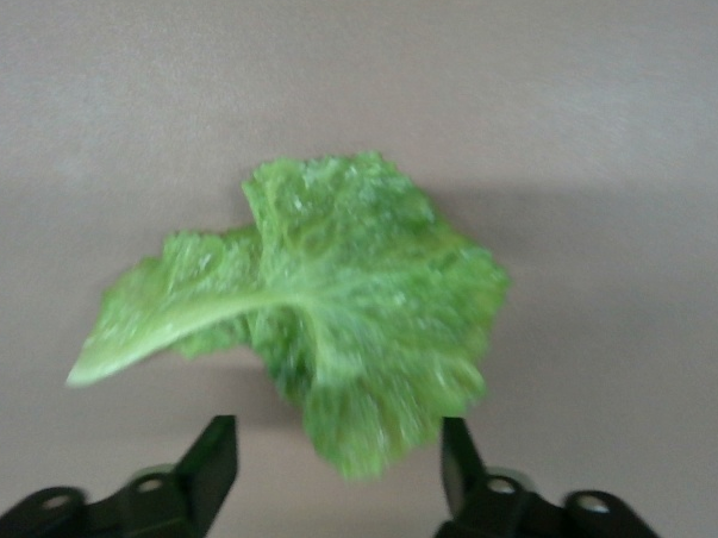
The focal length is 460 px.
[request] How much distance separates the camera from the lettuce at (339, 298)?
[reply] That's 18.4 centimeters.
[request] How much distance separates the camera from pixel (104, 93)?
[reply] That's 17.8 centimeters.
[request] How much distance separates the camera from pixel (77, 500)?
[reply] That's 10.4 centimeters.
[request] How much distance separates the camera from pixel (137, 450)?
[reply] That's 21.2 centimeters.
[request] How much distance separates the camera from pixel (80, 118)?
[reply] That's 18.0 centimeters.
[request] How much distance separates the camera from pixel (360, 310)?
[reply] That's 18.5 centimeters.
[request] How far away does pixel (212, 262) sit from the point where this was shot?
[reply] Around 18.6 centimeters.
